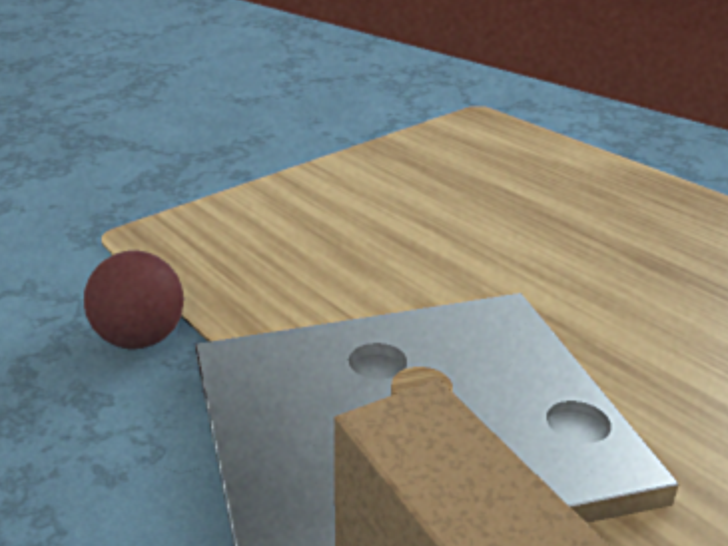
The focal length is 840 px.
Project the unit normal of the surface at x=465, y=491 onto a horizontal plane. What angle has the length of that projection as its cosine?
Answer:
around 90°
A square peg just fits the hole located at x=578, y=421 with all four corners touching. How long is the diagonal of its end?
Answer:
around 0.8 in
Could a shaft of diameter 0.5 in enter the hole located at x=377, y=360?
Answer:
yes
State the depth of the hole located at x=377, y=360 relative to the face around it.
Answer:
around 0.2 in
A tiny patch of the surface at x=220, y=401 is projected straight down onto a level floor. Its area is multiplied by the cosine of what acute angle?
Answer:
around 1°
